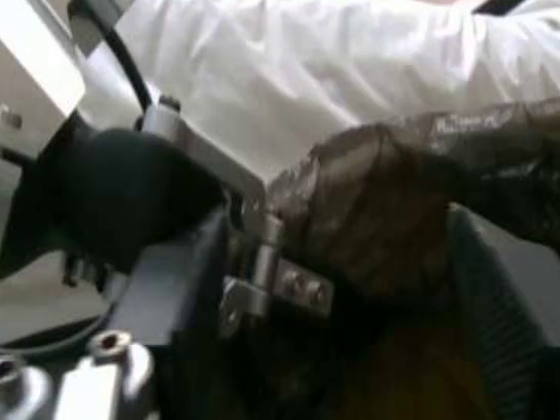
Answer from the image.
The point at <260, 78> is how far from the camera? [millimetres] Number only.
586
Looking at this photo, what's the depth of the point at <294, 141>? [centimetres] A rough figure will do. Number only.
60
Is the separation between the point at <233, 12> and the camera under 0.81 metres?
yes
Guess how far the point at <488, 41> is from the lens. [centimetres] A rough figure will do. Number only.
73
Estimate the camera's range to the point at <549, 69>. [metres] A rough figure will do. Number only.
0.75
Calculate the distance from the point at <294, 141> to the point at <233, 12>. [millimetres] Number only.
131
